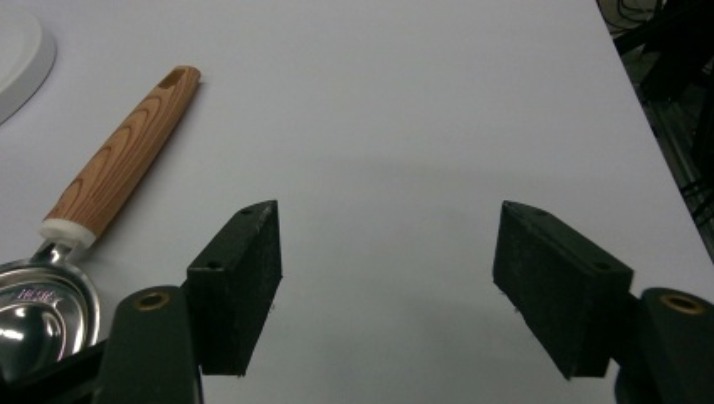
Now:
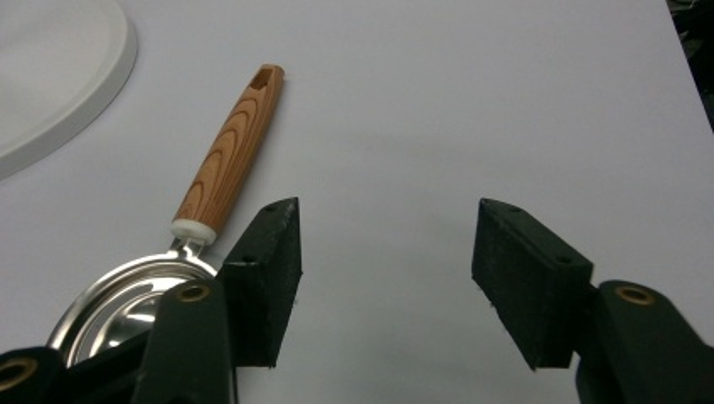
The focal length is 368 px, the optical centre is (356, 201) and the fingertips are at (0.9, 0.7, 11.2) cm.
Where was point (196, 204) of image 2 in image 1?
[70, 202]
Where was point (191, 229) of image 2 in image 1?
[62, 230]
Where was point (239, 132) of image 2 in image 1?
[135, 129]
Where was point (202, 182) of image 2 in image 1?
[82, 179]
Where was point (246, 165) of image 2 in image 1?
[142, 163]
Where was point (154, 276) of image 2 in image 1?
[15, 284]
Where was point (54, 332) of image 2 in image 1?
out of view
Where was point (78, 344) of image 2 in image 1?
out of view
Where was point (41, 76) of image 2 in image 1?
out of view
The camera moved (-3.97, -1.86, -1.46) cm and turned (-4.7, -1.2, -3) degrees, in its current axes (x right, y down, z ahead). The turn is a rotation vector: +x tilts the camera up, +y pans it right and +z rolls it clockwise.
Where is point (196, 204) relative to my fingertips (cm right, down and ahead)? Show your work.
Match in image 1: (70, 202)
Lens distortion: small
With the camera's turn undone = (70, 202) rotated by (4.7, 1.2, 3) degrees = (82, 157)
Parallax in x = 82 − 196 = -114 px
Pixels from centre = 82 − 356 = -274 px
Depth = (focal length × move right − pixels from centre × move ahead) / parallax = (368 × (-3.97) − (-274) × (-1.46)) / (-114) = (-1460.96 − 400.04) / (-114) = -1861 / (-114) = 16.3 cm
Right of the camera = (x − centre x) × depth / focal length = (196 − 356) × 16.3 / 368 = -7.1 cm
Down from the camera = (y − centre y) × depth / focal length = (204 − 201) × 16.3 / 368 = 0.1 cm
Offset = (right, down, depth) − fingertips = (-7.1, 0.1, 16.3) − (0.9, 0.7, 11.2) = (-8.0, -0.6, 5.1) cm
If I closed now, would that point be between the fingertips? no
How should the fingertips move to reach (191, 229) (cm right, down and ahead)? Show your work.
Match in image 1: (62, 230)
Lens distortion: small
With the camera's turn undone = (62, 230) rotated by (4.7, 1.2, 3) degrees = (75, 185)
Parallax in x = 75 − 191 = -116 px
Pixels from centre = 75 − 356 = -281 px
Depth = (focal length × move right − pixels from centre × move ahead) / parallax = (368 × (-3.97) − (-281) × (-1.46)) / (-116) = (-1460.96 − 410.26) / (-116) = -1871.22 / (-116) = 16.1 cm
Right of the camera = (x − centre x) × depth / focal length = (191 − 356) × 16.1 / 368 = -7.2 cm
Down from the camera = (y − centre y) × depth / focal length = (229 − 201) × 16.1 / 368 = 1.2 cm
Offset = (right, down, depth) − fingertips = (-7.2, 1.2, 16.1) − (0.9, 0.7, 11.2) = (-8.1, 0.5, 4.9) cm
If I closed now, would that point be between the fingertips? no
